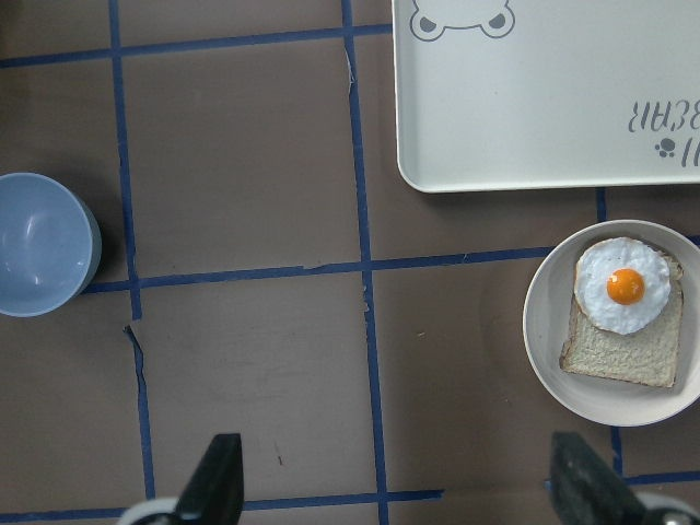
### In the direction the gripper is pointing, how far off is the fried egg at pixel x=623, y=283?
That'd be 32.0 cm.

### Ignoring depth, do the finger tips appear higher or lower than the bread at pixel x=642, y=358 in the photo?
The finger tips are lower in the photo.

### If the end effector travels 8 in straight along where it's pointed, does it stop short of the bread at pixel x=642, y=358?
Yes.

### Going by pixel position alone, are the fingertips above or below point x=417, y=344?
The fingertips appear below point x=417, y=344 in the image.

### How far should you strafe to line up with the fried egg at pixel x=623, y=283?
From here, 23.9 cm right.

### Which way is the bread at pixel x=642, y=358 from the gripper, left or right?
Pretty sure it's right.

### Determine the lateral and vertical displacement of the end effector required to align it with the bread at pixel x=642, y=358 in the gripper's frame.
Move 26.7 cm right and 7.1 cm down.

